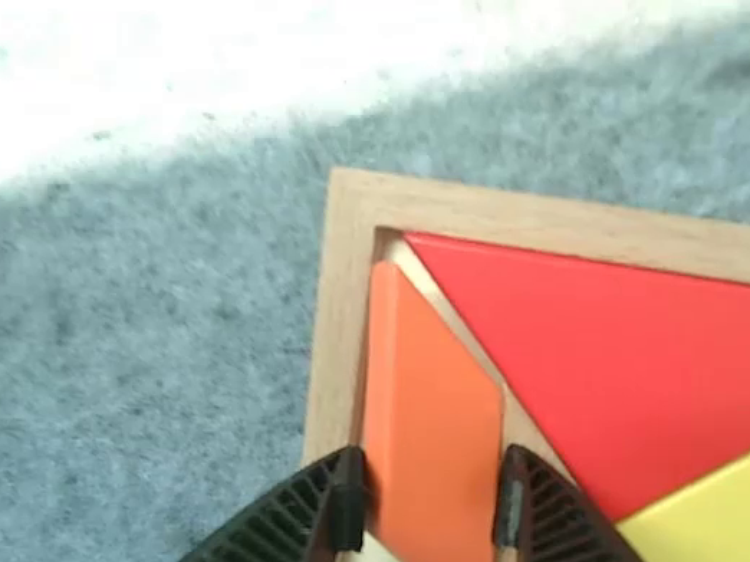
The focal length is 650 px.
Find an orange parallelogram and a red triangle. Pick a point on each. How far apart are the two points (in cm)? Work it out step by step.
Orange parallelogram: pixel (428, 416), depth ≈ 11.6 cm
Red triangle: pixel (608, 358), depth ≈ 11.8 cm
Offset across the image ≈ 3.4 cm
Depth offset = 11.8 - 11.6 = 0.2 cm
Straight-line distance = √(offset across the image² + depth offset²) = √(3.4² + 0.2²) = 3.4 cm
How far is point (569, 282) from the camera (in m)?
0.117
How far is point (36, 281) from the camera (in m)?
0.149
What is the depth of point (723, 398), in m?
0.115
